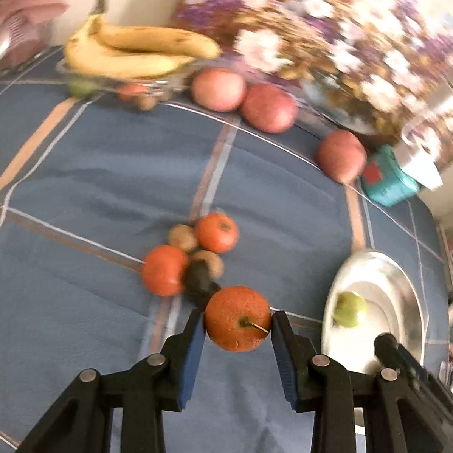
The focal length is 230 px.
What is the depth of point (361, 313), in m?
0.214
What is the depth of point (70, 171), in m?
0.181
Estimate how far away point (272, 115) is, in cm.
26.7
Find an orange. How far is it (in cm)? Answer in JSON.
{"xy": [232, 305], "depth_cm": 11.2}
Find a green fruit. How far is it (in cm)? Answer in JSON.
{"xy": [352, 308], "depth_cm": 21.2}
